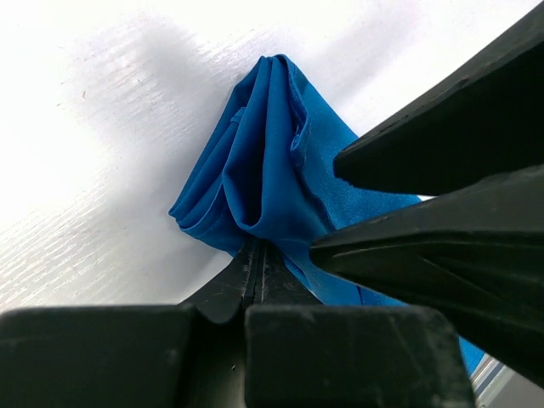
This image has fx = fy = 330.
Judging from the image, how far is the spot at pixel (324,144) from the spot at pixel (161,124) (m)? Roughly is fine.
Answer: 0.08 metres
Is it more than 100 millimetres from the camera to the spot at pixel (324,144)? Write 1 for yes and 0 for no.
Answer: 1
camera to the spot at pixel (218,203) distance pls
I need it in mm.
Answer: 137 millimetres
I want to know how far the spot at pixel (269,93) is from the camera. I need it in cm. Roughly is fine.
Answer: 14 centimetres
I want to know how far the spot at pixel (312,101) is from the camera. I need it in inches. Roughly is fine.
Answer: 6 inches
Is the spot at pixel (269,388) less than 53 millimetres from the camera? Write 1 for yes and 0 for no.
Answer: 1
